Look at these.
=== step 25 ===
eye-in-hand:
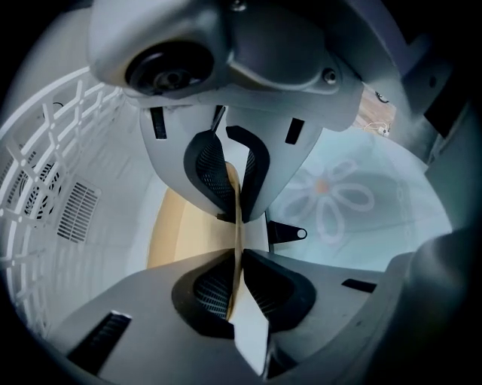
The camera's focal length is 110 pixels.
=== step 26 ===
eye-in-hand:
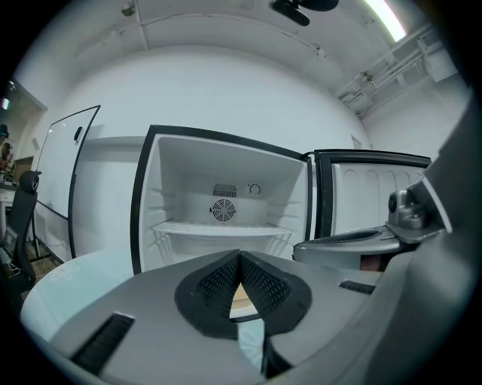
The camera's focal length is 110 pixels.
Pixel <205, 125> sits 51.8 centimetres from the camera.
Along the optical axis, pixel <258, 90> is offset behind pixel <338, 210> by 42.8 centimetres.
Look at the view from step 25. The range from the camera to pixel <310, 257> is 11.6 centimetres.
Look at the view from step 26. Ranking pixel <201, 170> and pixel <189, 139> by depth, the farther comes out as pixel <201, 170>.
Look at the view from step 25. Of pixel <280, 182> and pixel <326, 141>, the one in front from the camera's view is pixel <280, 182>.
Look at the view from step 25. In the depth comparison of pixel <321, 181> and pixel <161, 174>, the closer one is pixel <161, 174>.
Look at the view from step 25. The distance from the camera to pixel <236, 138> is 6.7 centimetres.
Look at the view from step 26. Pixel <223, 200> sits 42.2 centimetres from the camera.
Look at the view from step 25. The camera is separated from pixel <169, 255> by 13.1 centimetres.
